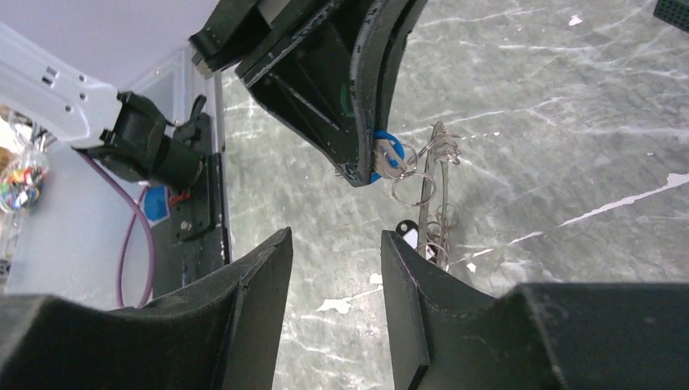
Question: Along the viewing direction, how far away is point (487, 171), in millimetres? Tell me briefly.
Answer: About 323 millimeters from the camera.

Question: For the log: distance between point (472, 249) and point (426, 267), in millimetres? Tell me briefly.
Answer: About 224 millimeters, straight-line.

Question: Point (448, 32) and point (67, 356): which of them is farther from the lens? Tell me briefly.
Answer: Point (448, 32), by depth.

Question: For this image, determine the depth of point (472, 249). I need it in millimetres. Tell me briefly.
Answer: Somewhere near 303 millimeters.

